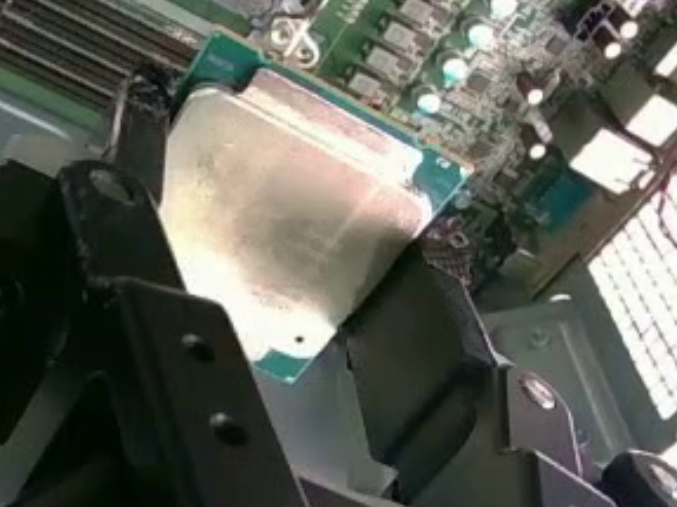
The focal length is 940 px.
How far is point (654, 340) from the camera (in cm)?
28.3
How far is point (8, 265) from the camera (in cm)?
10.8
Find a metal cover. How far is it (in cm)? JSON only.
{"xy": [291, 203], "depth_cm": 14.8}
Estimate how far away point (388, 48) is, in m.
0.317
